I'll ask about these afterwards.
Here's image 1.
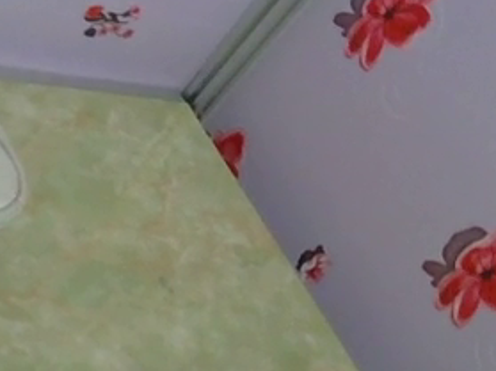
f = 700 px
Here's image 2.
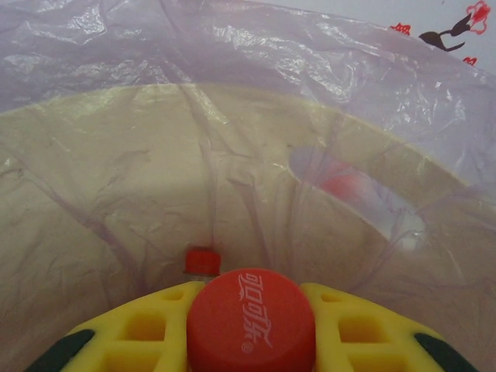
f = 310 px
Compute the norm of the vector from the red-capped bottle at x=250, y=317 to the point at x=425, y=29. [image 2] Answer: Approx. 29.1 cm.
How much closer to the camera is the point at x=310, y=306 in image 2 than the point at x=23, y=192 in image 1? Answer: 31.9 cm.
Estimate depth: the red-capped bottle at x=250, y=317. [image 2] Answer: Approx. 6.8 cm.
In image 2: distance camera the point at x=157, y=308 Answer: Approx. 7.2 cm.
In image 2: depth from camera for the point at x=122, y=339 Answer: Approx. 6.4 cm.
